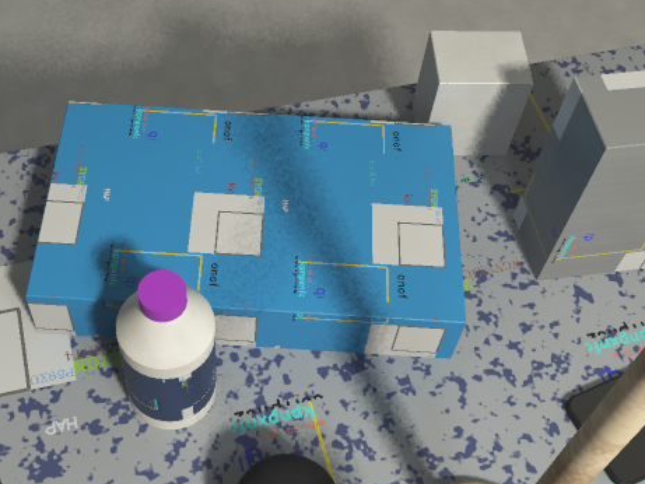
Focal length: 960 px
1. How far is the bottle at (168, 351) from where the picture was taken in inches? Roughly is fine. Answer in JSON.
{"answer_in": 23}
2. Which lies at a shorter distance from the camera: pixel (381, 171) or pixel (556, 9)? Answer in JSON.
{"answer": "pixel (381, 171)"}
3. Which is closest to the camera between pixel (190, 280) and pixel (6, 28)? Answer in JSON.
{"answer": "pixel (190, 280)"}
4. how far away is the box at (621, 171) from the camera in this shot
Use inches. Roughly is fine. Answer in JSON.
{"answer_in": 26}
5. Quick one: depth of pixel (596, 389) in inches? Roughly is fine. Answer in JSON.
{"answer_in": 28}
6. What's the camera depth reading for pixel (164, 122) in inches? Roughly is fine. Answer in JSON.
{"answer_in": 30}
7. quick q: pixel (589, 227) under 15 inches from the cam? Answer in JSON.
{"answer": false}
